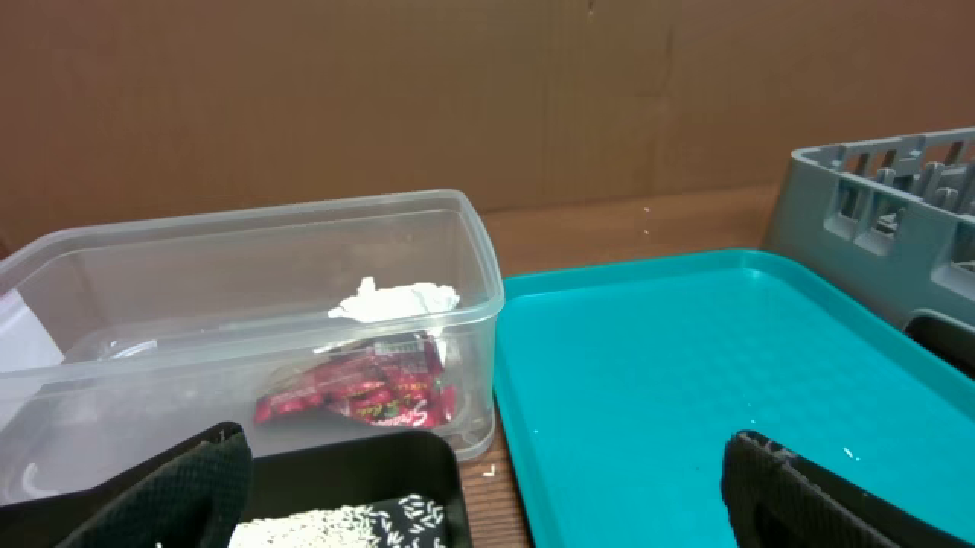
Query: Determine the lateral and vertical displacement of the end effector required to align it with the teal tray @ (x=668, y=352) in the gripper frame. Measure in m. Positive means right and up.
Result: (0.136, -0.146)
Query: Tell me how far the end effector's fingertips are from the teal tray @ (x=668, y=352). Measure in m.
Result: 0.314
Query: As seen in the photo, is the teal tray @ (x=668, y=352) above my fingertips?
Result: yes
